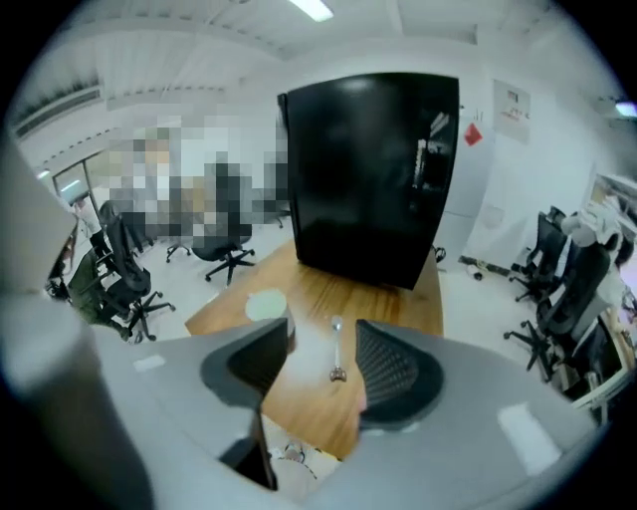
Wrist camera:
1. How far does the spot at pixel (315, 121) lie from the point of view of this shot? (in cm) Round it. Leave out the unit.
26
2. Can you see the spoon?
Yep.
